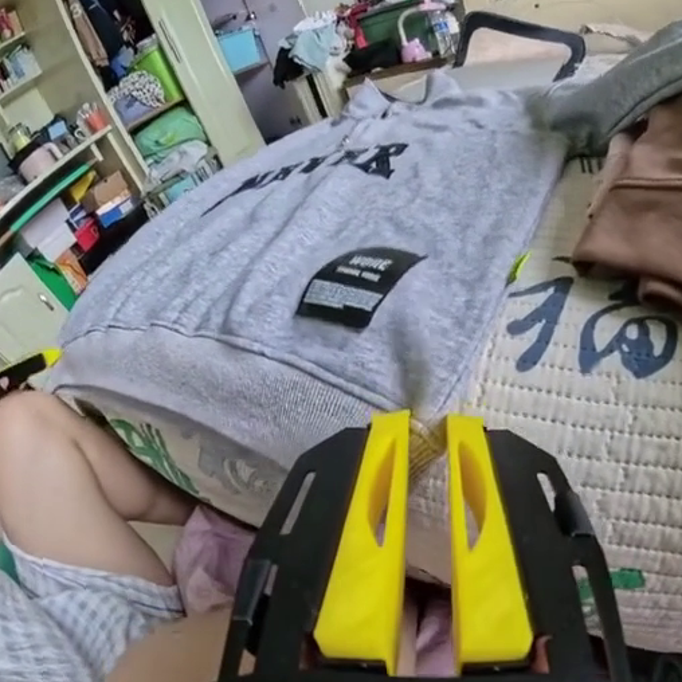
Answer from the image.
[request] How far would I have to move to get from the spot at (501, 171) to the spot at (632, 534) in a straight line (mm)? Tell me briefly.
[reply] 309mm or so.
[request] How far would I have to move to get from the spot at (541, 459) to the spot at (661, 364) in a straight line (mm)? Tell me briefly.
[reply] 120mm or so.
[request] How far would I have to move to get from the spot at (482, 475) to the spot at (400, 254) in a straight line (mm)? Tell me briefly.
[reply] 189mm or so.
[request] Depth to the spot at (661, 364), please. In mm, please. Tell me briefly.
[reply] About 142mm.
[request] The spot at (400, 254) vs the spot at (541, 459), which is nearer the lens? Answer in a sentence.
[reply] The spot at (541, 459) is closer.
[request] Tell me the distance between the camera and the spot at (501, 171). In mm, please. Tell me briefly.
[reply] Roughly 311mm from the viewpoint.
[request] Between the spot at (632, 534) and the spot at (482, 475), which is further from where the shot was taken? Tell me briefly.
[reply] The spot at (632, 534), I'd say.
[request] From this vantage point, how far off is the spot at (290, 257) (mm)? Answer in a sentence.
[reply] I'd say 299mm.
